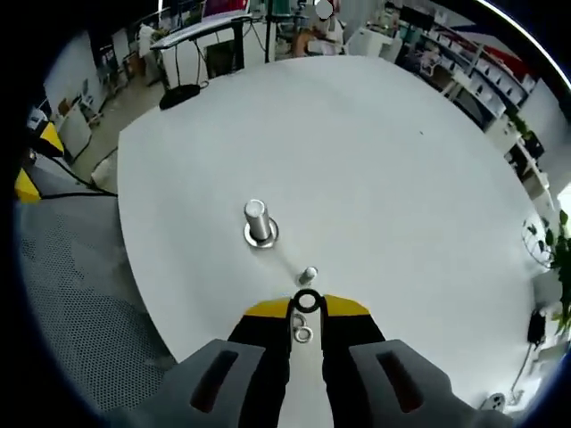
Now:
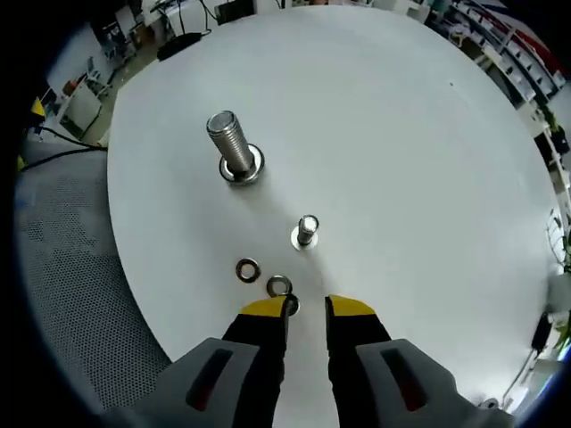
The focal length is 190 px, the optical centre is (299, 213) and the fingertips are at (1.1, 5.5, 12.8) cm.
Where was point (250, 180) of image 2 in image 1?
[268, 247]
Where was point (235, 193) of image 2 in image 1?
[255, 254]
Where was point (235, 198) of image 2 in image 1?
[255, 259]
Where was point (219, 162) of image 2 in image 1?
[242, 230]
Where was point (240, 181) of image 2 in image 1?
[260, 246]
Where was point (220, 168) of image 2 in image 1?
[244, 234]
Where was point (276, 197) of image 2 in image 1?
[287, 257]
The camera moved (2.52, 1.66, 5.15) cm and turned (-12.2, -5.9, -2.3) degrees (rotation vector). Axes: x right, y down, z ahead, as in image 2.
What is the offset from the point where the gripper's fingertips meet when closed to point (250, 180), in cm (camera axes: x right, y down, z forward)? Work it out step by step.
In image 1: (268, 247)
Lens distortion: small
With the camera's turn undone = (268, 247) rotated by (12.2, 5.9, 2.3) degrees = (288, 205)
Disparity in x = 288 - 250 = 38 px
Pixels from centre = 288 - 299 = -11 px
Depth = (focal length * move right - pixels from centre * move ahead) / disparity = (190 * 2.52 - (-11) * 5.15) / 38 = (478.8 - (-56.65)) / 38 = 535.45 / 38 = 14.1 cm
Right of the camera ~ -3.8 cm
Down from the camera ~ -2.5 cm
Offset = (right, down, depth) - fingertips = (-3.8, -2.5, 14.1) - (1.1, 5.5, 12.8) = (-4.9, -8.0, 1.3) cm
Between the fingers? no
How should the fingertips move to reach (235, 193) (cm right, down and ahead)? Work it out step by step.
In image 1: (255, 254)
Lens distortion: small
With the camera's turn undone = (255, 254) rotated by (12.2, 5.9, 2.3) degrees = (275, 211)
Disparity in x = 275 - 235 = 40 px
Pixels from centre = 275 - 299 = -24 px
Depth = (focal length * move right - pixels from centre * move ahead) / disparity = (190 * 2.52 - (-24) * 5.15) / 40 = (478.8 - (-123.6)) / 40 = 602.4 / 40 = 15.1 cm
Right of the camera ~ -5.3 cm
Down from the camera ~ -1.7 cm
Offset = (right, down, depth) - fingertips = (-5.3, -1.7, 15.1) - (1.1, 5.5, 12.8) = (-6.4, -7.2, 2.3) cm
Between the fingers? no
